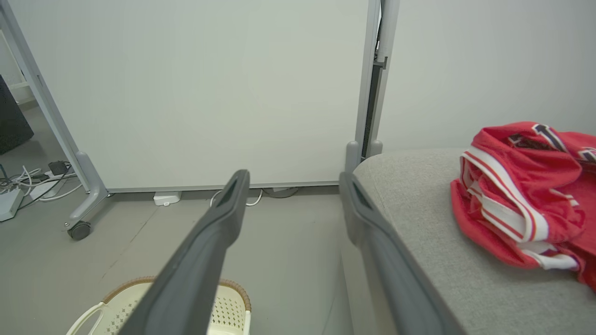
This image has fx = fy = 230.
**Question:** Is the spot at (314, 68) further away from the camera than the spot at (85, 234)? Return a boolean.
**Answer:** false

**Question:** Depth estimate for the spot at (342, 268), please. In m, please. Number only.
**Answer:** 0.633

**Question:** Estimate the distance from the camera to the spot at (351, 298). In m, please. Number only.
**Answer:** 0.412

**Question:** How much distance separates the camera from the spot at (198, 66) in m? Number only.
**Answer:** 0.641

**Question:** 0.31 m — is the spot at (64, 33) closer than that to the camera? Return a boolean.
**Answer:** false

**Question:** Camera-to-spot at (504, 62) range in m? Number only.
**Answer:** 0.629

